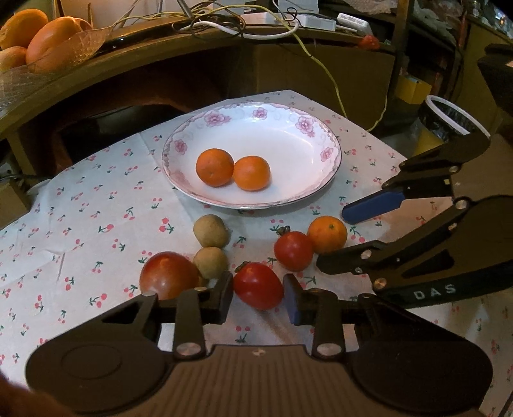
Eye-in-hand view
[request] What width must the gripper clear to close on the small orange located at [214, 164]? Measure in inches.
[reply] 1.4 inches.
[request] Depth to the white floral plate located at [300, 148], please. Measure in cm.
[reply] 26.6 centimetres.
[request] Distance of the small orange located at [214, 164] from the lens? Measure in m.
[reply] 0.210 metres.
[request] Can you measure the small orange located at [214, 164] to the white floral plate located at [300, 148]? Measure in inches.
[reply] 4.3 inches.
